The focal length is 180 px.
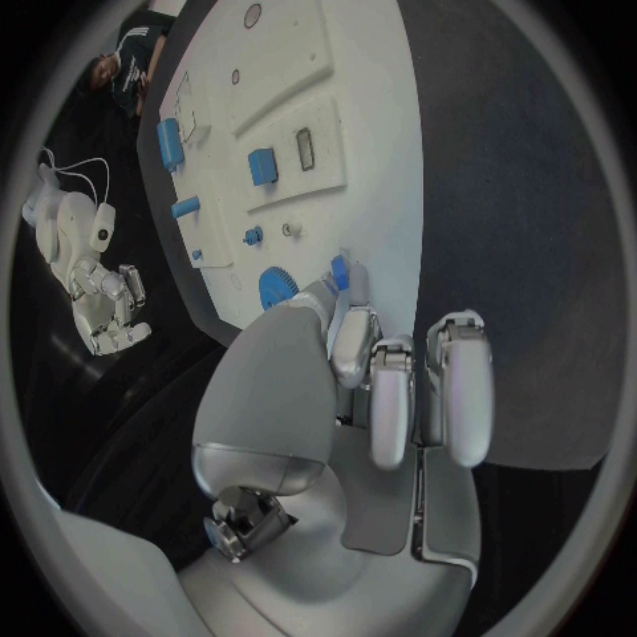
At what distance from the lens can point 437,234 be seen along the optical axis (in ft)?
0.358

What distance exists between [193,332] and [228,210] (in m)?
0.974

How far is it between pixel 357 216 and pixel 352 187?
1.9 cm

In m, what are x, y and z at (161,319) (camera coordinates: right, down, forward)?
(-0.827, 0.000, 0.716)

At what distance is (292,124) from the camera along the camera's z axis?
0.110 meters

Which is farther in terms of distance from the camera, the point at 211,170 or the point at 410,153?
the point at 211,170

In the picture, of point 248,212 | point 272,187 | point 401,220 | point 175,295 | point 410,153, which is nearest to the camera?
point 410,153

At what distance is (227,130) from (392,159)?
170 mm

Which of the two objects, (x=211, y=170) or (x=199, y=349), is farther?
(x=199, y=349)

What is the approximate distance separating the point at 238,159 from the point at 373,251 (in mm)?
158

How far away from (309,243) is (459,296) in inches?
5.43

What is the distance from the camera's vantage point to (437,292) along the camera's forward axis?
0.131 metres

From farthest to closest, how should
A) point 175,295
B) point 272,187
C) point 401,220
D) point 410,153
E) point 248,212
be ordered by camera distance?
1. point 175,295
2. point 248,212
3. point 272,187
4. point 401,220
5. point 410,153

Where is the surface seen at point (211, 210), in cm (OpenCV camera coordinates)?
(-15.0, -11.9, 20.4)

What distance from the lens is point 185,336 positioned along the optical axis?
0.870 meters

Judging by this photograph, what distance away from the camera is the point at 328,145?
10.8 cm

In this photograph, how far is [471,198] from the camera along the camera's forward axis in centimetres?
8.4

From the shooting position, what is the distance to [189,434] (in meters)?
0.539

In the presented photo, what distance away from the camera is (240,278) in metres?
0.256

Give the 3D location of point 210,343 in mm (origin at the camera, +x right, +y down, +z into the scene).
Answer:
(-624, 108, 902)

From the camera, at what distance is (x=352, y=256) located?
151 millimetres

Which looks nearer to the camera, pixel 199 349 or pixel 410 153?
pixel 410 153

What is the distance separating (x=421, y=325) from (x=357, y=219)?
0.310 ft
